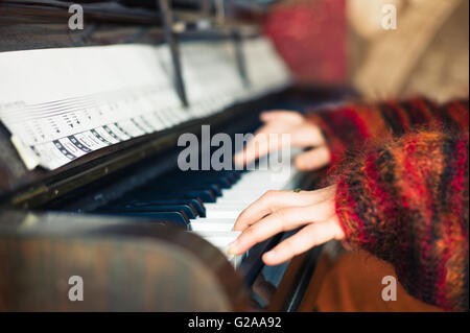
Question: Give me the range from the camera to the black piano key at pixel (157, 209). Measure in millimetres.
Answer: Approximately 595 mm

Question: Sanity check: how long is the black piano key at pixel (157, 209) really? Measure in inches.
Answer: Approximately 3.5 in

